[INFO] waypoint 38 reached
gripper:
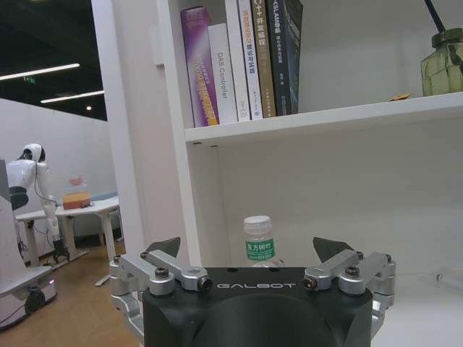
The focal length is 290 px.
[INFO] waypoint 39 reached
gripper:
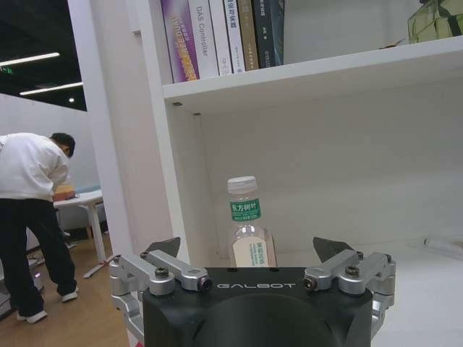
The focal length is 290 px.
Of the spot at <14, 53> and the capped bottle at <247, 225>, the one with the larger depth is the spot at <14, 53>.
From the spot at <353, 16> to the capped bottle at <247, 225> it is 0.50 m.
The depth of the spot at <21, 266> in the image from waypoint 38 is 2.22 m.
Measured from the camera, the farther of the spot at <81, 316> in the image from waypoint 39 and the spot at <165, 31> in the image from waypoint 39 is the spot at <81, 316> in the image from waypoint 39.
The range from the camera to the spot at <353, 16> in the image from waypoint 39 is 0.58 m.
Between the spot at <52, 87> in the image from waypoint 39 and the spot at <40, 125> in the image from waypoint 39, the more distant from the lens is the spot at <52, 87> in the image from waypoint 39.
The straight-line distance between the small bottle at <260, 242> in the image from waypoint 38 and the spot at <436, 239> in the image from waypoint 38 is 0.45 m.
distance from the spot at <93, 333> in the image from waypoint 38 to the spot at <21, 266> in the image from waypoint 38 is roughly 0.90 m
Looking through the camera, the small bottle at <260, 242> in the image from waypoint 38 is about 0.40 m away.
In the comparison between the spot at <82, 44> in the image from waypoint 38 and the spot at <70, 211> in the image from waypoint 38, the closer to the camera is the spot at <70, 211> in the image from waypoint 38.
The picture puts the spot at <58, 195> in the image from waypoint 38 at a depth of 3.89 m.
